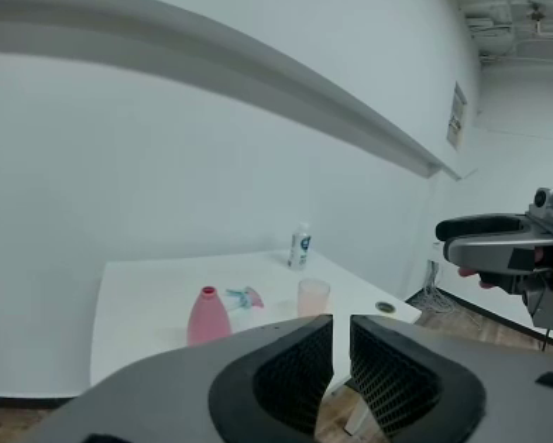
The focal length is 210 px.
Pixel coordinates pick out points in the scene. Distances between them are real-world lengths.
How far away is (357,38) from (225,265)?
3.592 feet

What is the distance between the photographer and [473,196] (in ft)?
5.771

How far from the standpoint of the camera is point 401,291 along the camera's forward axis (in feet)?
6.541

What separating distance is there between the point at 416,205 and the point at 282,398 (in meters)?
2.067

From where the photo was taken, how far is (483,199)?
1663 millimetres

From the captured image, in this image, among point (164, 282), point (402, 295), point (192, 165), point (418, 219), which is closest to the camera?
point (164, 282)

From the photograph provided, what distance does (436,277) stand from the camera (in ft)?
7.094

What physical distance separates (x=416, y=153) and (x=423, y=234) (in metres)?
0.966

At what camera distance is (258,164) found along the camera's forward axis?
34.67 inches

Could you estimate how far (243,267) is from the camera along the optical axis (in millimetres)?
799

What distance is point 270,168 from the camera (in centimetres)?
90.9

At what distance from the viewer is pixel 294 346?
85 mm

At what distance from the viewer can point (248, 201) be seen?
0.907m

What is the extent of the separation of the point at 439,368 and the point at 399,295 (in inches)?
96.26

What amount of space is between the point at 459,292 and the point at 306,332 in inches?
116.93

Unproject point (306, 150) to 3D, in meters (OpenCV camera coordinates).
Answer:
(0.131, -0.335, 0.964)

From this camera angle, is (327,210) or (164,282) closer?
(164,282)

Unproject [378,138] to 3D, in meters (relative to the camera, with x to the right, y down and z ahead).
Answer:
(0.624, -0.534, 1.175)

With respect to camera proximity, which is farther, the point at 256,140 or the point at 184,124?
the point at 256,140

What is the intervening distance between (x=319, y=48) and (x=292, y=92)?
220 millimetres

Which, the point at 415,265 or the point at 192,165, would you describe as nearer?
the point at 192,165

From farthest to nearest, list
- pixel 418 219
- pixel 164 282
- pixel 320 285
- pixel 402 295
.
pixel 402 295 → pixel 418 219 → pixel 164 282 → pixel 320 285

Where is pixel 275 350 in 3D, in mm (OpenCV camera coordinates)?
(-3, 51, 80)
